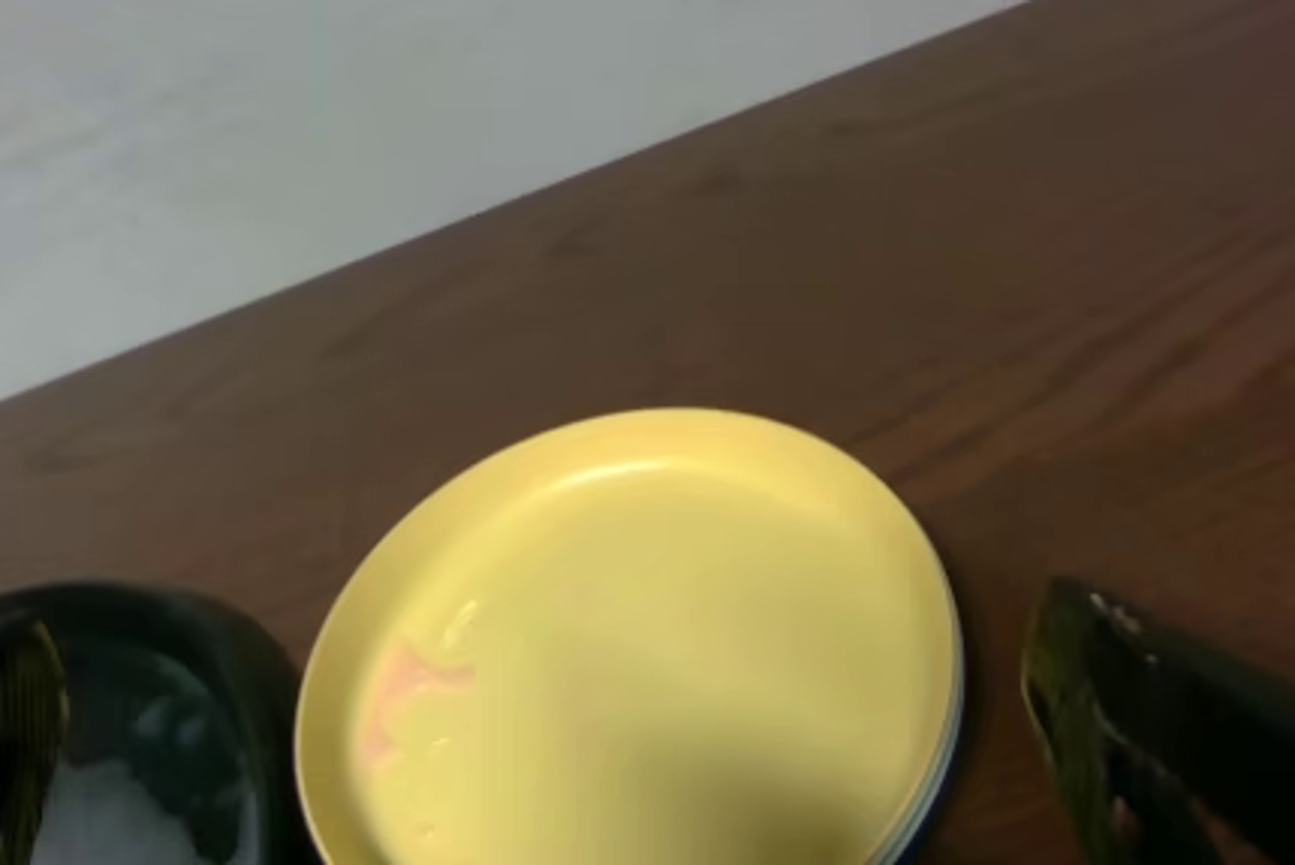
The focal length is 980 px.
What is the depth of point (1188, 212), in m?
0.389
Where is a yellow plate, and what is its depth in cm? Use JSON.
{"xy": [633, 673], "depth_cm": 29.0}
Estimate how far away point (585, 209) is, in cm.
59.7
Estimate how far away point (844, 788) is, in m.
0.238
